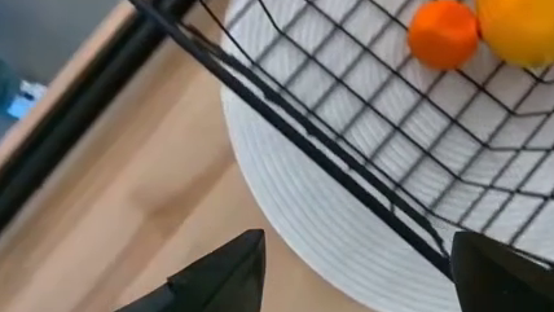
Input: Is the surface at x=272, y=284 or the surface at x=47, y=29 the nearer one?
Output: surface at x=272, y=284
Input: I wonder if the surface at x=532, y=108 is further away from the camera than the surface at x=122, y=42. (yes/no)
Output: no
Input: Judging from the image, how far is the surface at x=122, y=42 from the surface at x=272, y=284? Give it in mm.
Output: 196
